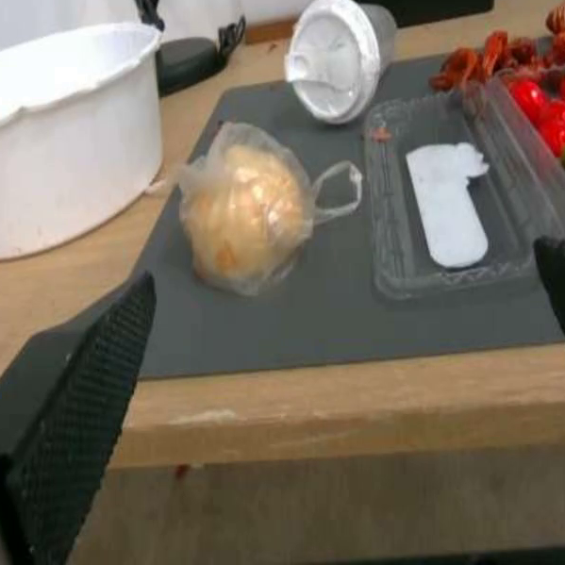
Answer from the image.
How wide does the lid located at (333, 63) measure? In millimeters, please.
It measures about 87 millimeters.
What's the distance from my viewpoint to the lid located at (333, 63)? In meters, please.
It's about 0.422 meters away.
